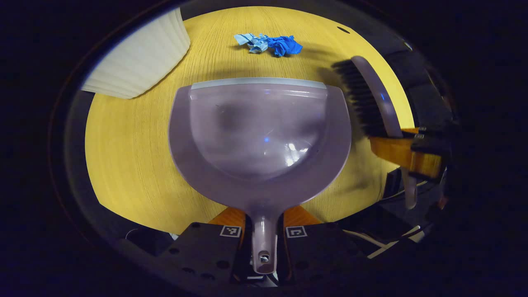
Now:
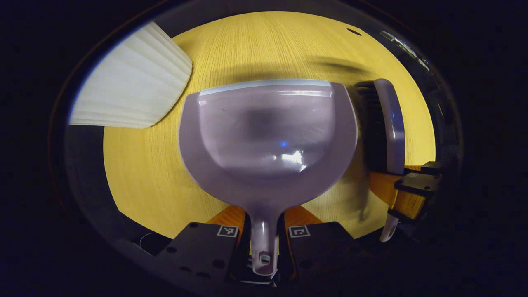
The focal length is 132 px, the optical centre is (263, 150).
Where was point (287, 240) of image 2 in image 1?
on the gripper
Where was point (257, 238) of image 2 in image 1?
moved
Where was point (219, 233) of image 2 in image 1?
on the gripper
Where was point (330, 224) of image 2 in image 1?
on the gripper
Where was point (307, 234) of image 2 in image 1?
on the gripper
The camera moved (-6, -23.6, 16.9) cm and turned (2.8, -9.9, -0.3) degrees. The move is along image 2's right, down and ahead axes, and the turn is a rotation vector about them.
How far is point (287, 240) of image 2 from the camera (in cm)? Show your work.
Match in image 1: it moves with the camera, so can't triangulate
Estimated depth ≈ 6.2 cm
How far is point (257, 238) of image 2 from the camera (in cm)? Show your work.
Match in image 1: it moved, so can't triangulate
Estimated depth ≈ 9.4 cm
